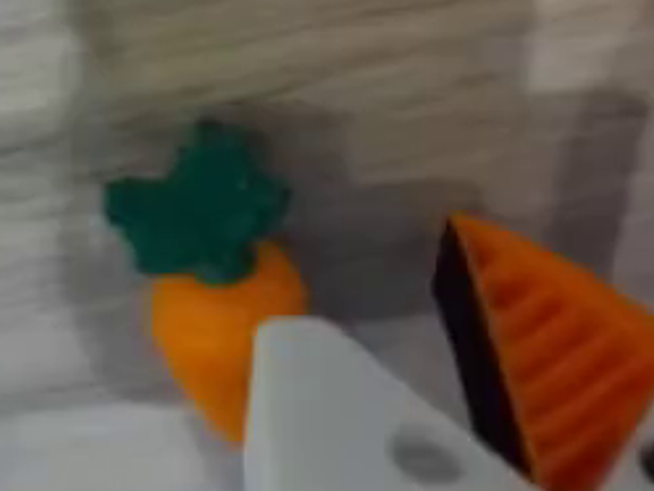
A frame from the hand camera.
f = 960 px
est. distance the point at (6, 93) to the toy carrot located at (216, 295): 5.5 cm
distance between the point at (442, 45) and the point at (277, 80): 3.1 cm
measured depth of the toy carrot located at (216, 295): 18.6 cm
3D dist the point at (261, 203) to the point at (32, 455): 7.6 cm
